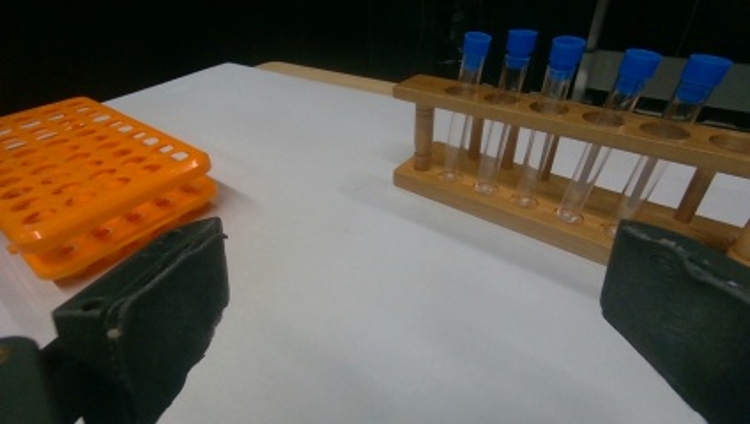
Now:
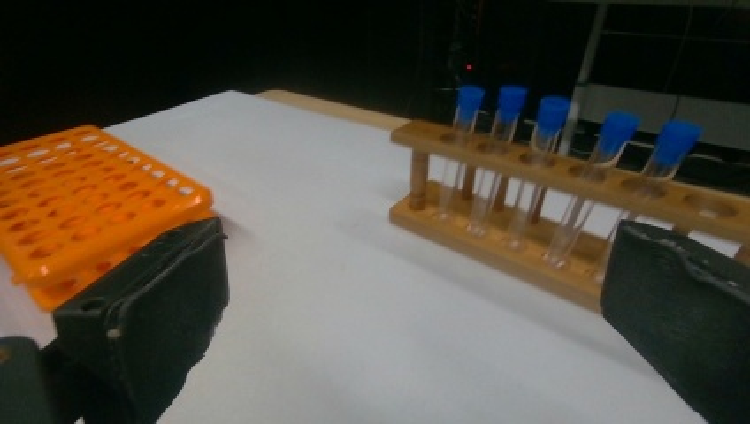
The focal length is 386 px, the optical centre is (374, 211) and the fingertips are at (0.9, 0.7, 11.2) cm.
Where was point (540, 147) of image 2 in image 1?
[552, 93]
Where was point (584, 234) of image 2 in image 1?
[598, 187]
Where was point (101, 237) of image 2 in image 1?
[96, 202]
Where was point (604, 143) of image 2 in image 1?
[622, 83]
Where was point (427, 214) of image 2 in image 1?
[432, 174]
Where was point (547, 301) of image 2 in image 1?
[560, 257]
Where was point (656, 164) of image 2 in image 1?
[679, 102]
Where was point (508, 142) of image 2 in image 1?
[517, 92]
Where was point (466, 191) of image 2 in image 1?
[473, 147]
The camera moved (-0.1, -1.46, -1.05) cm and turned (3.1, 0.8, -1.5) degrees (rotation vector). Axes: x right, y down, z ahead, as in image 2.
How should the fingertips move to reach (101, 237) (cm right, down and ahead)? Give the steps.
Match in image 1: (96, 202)
Lens distortion: small
Without the rotation = (96, 202) rotated by (-3.1, -0.8, 1.5) degrees = (88, 215)
Disparity in y = 215 - 237 = -22 px
Pixels from centre = 215 - 211 = 4 px
Depth = (focal length * move down - pixels from centre * move ahead) / disparity = (386 * (-1.46) - 4 * (-1.05)) / (-22) = (-563.56 - (-4.2)) / (-22) = -559.36 / (-22) = 25.4 cm
Right of the camera: about -18.1 cm
Down from the camera: about 1.8 cm
Offset = (right, down, depth) - fingertips = (-18.1, 1.8, 25.4) - (0.9, 0.7, 11.2) = (-19.0, 1.1, 14.2) cm
Would the fingertips close on that exact spot? no
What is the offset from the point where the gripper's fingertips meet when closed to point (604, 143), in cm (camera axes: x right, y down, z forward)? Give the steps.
Match in image 1: (622, 83)
Lens distortion: small
Without the rotation = (622, 83) rotated by (-3.1, -0.8, 1.5) degrees = (614, 113)
Disparity in y = 113 - 143 = -30 px
Pixels from centre = 113 - 211 = -98 px
Depth = (focal length * move down - pixels from centre * move ahead) / disparity = (386 * (-1.46) - (-98) * (-1.05)) / (-30) = (-563.56 - 102.9) / (-30) = -666.46 / (-30) = 22.2 cm
Right of the camera = (x - centre x) * depth / focal length = (604 - 374) * 22.2 / 386 = 13.2 cm
Down from the camera = (y - centre y) * depth / focal length = (143 - 211) * 22.2 / 386 = -3.9 cm
Offset = (right, down, depth) - fingertips = (13.2, -3.9, 22.2) - (0.9, 0.7, 11.2) = (12.3, -4.6, 11.0) cm
Would the fingertips close on that exact spot? no
